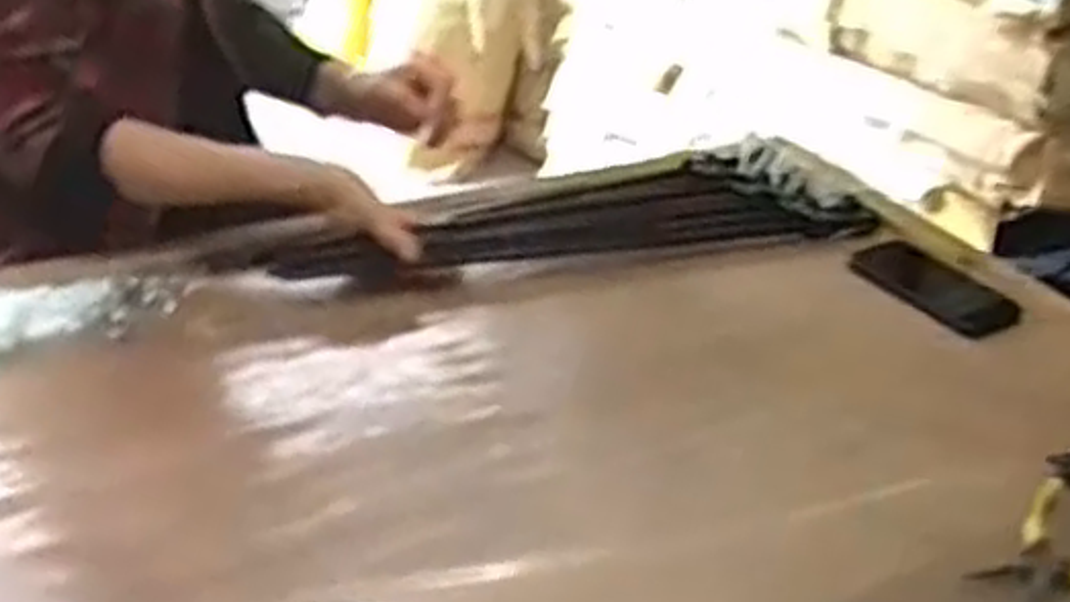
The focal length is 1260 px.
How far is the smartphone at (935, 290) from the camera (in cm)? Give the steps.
Edges: (860, 248), (1008, 329)
True size across the line of sight ~ 16.3 cm
Apparent size = sqrt((1008 - 860)**2 + (329 - 248)**2) = 169 px
Depth = focal length * true size / apparent size = 1260 * 16.3 / 169 = 121.5 cm
